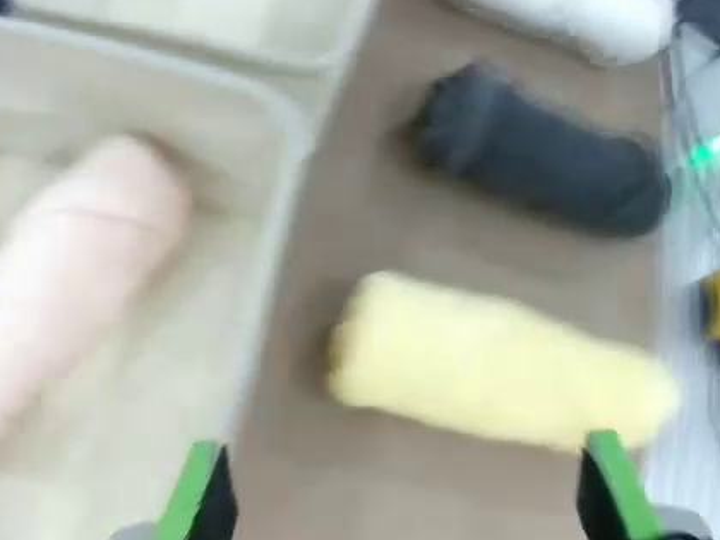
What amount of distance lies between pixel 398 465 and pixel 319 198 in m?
0.191

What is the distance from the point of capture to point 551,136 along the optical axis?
41.4 centimetres

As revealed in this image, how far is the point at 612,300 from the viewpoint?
18.56 inches

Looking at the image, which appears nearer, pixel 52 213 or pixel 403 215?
pixel 52 213

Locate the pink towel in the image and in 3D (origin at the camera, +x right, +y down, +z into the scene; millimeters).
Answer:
(40, 287), at (-171, 9, 303)

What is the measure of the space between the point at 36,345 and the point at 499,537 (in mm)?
316

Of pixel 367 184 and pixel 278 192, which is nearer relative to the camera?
pixel 278 192

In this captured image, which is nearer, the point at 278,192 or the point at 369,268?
the point at 278,192

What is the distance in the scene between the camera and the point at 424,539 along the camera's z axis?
1.242ft

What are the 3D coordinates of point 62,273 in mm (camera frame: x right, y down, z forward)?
(-160, 1, 309)

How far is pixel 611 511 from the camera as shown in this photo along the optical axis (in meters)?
0.110

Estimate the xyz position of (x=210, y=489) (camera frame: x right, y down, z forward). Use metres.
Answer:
(-0.031, 0.044, 0.119)

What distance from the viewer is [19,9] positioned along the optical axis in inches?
12.08

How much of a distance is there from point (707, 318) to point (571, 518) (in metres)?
0.397

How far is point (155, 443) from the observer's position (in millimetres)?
354

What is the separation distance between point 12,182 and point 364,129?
0.849 feet

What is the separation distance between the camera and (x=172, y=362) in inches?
14.70

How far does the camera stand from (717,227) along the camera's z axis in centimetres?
72.1
